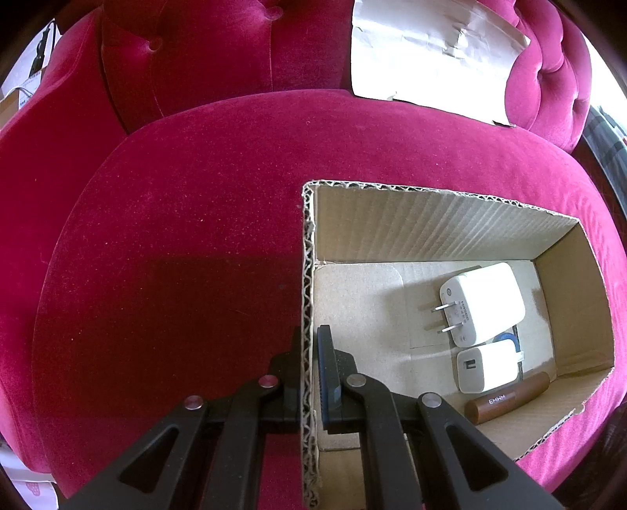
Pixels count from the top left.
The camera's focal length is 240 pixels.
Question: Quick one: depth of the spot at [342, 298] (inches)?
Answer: roughly 6.7 in

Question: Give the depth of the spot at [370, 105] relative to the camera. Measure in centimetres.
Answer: roughly 29.7 cm

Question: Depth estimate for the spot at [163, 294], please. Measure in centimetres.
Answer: roughly 19.0 cm

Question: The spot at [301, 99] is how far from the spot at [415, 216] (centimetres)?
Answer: roughly 30.5 cm

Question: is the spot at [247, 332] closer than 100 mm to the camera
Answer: nope

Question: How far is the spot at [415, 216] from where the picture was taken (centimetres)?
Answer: roughly 13.7 cm

